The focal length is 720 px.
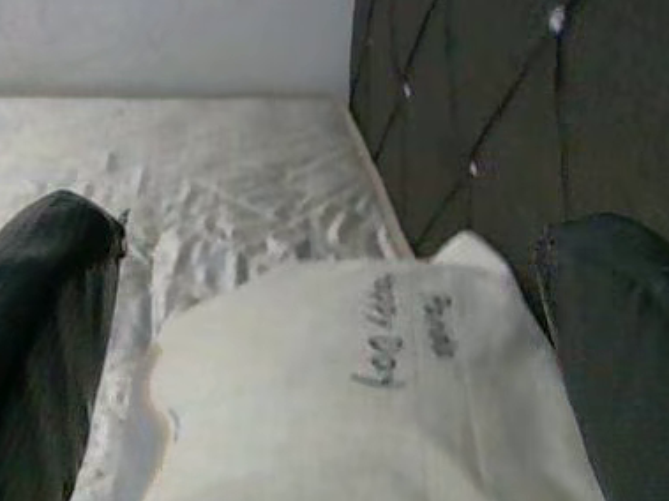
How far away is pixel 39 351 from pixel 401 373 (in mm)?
408

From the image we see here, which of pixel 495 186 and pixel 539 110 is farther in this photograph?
pixel 495 186

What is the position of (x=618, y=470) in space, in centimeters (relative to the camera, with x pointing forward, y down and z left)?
(9.0, 2.5, -3.3)

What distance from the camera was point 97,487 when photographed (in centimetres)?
58.1

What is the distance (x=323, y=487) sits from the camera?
15.10 inches

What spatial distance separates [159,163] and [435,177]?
1.550 ft

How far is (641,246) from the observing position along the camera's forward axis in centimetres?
8.8

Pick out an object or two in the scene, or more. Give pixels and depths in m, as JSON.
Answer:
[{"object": "pillow", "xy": [364, 473], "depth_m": 0.390}]

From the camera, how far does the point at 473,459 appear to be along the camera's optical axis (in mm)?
405

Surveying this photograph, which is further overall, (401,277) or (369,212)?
(369,212)

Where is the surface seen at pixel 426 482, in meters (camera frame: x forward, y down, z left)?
(0.386, 0.119, -0.046)

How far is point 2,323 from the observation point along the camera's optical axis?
66mm

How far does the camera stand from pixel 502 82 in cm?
61.9

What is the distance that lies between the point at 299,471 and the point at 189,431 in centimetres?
9.2

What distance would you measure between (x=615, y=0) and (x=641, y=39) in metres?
0.04

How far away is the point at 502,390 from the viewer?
472 millimetres

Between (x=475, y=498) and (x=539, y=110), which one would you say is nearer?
(x=475, y=498)

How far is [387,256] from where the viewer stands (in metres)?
0.91
